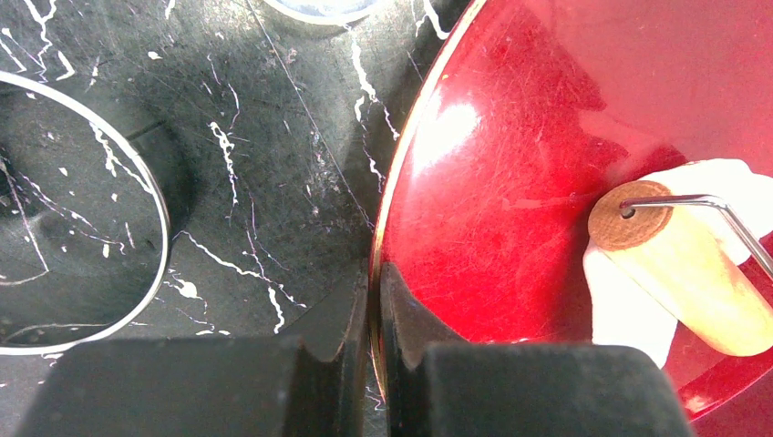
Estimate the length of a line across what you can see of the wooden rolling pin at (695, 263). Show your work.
Physical span ≈ 3.0 cm
Edge pixels: (658, 301), (716, 242)
Apparent span = √((716 - 658)² + (301 - 242)²) = 83 px
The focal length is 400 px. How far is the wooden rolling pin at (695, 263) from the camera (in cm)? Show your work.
Depth = focal length × physical span / apparent span = 400 × 3.0 / 83 = 14.5 cm
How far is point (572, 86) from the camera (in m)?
0.139
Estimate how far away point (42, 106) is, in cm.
10.9
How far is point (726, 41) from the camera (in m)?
0.145
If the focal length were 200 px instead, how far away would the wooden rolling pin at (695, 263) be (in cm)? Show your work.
Depth = focal length × physical span / apparent span = 200 × 3.0 / 83 = 7.2 cm
